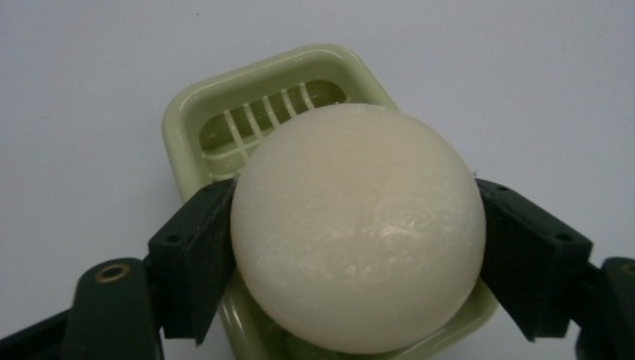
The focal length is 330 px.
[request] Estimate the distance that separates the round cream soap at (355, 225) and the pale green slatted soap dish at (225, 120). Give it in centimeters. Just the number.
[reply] 9.2
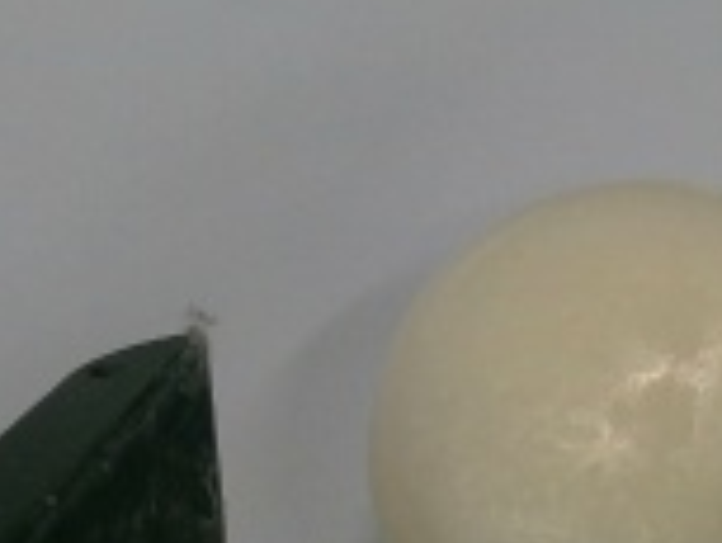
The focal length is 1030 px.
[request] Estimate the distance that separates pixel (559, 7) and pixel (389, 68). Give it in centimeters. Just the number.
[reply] 3.5
